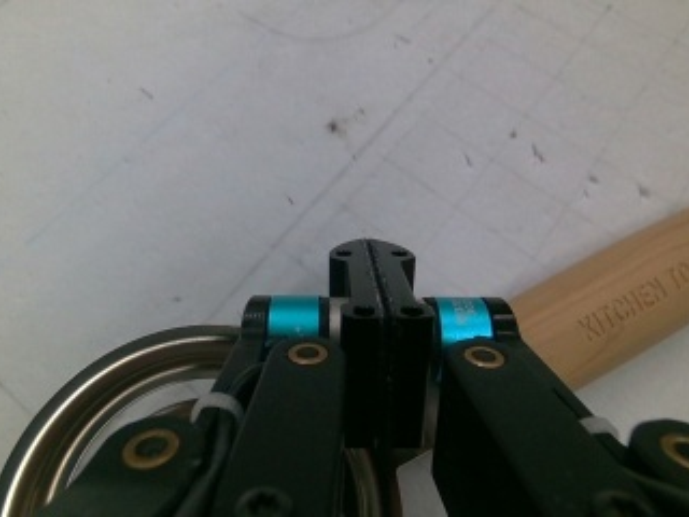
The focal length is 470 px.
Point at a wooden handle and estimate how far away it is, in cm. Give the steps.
Pixel: (642, 291)
Edges: (637, 232), (687, 322)
Size in the image = sqrt((687 - 637)**2 + (322 - 232)**2) = 103 px
Physical size ~ 2.3 cm
Depth = focal length * physical size / size in the image = 470 * 2.3 / 103 = 10.5 cm
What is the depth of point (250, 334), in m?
0.077
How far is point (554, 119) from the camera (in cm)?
13.6
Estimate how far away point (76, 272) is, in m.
0.112
